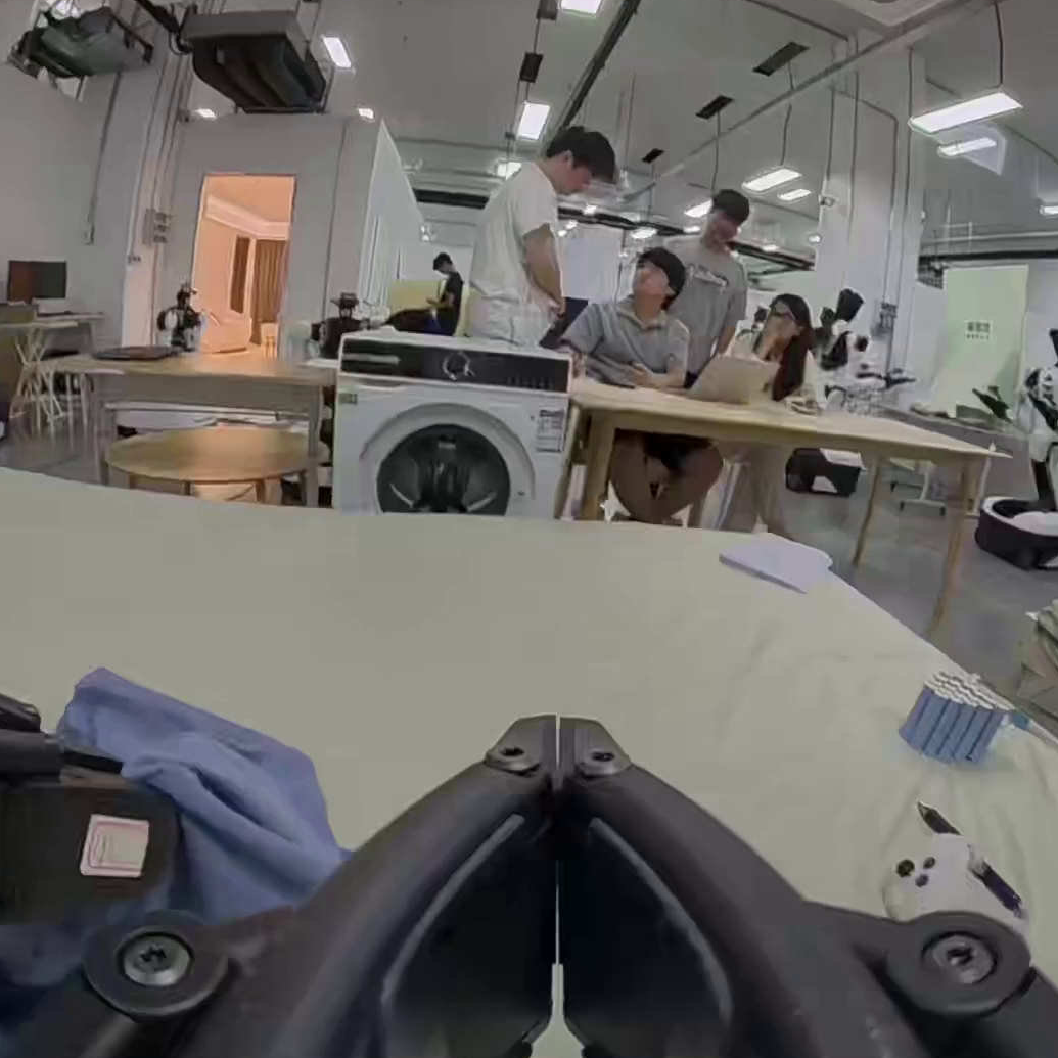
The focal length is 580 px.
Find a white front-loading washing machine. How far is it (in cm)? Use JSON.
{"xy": [449, 426], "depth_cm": 142.8}
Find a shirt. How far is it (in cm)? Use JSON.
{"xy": [605, 333], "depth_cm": 230.0}
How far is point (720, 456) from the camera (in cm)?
223.9
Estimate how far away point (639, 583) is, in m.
0.802
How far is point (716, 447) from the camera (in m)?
2.247
